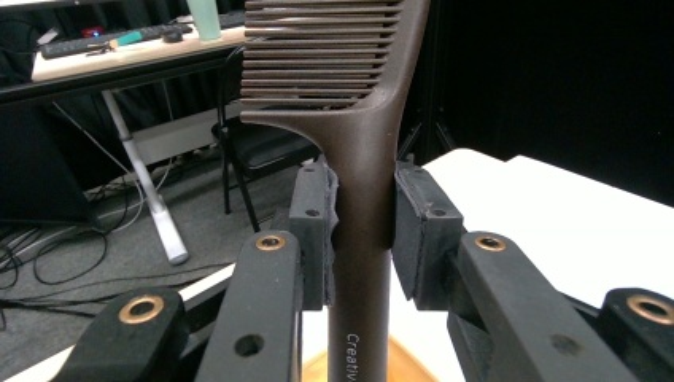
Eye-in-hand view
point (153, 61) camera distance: 32 inches
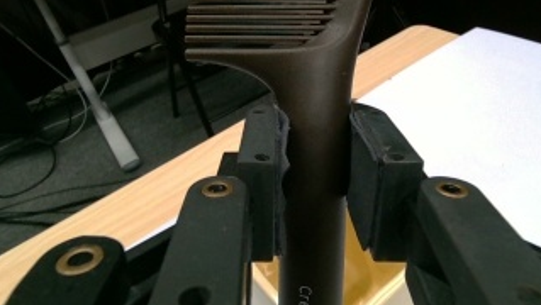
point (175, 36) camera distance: 45 inches
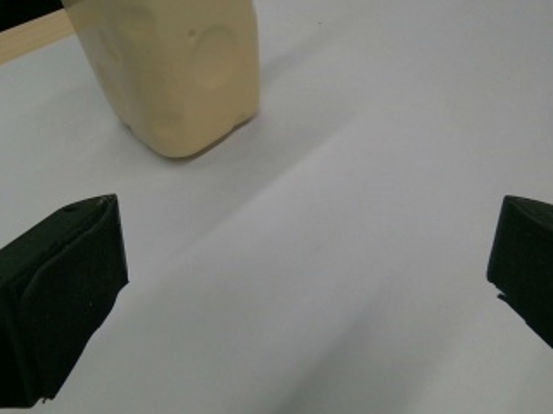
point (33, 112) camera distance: 10 inches
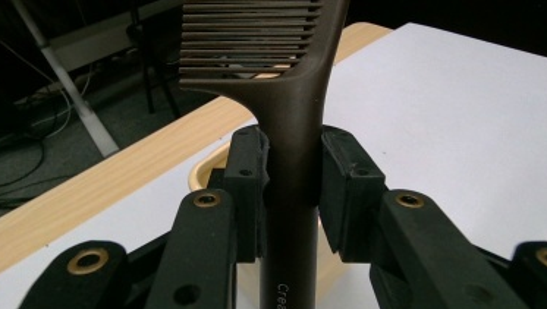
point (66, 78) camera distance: 52 inches
